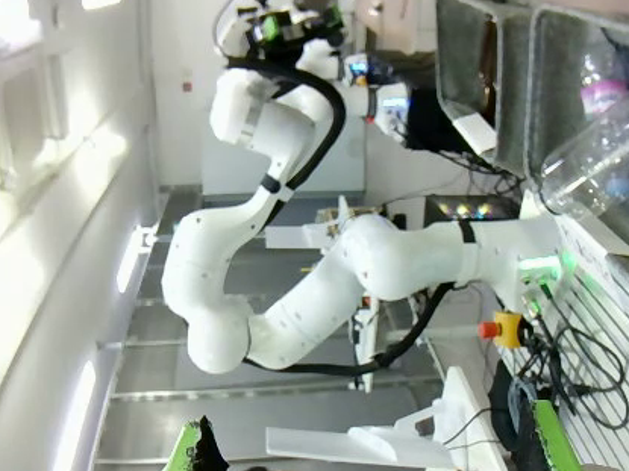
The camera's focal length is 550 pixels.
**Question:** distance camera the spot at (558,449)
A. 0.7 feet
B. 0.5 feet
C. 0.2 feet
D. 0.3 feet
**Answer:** D

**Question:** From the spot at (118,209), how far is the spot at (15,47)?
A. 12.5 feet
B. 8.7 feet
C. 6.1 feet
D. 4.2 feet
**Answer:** C

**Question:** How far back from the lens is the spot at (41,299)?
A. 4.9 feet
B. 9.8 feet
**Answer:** B

